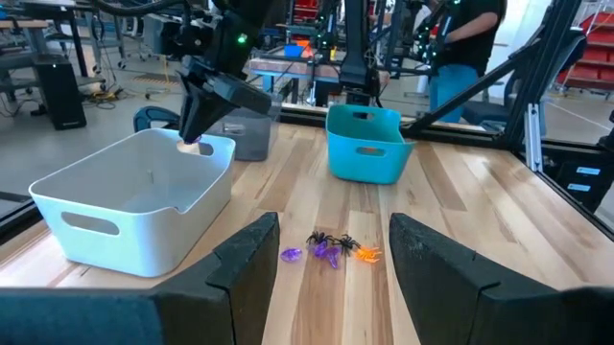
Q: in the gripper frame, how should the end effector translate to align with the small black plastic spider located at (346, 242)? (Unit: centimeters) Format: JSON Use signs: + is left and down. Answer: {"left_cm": -3.4, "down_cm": 14.8}
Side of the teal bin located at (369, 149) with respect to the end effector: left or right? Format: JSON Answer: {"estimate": "right"}
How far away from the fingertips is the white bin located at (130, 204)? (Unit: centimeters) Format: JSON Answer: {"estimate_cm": 38.4}
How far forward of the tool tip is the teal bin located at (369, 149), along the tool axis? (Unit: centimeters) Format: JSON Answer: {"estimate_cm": 39.0}
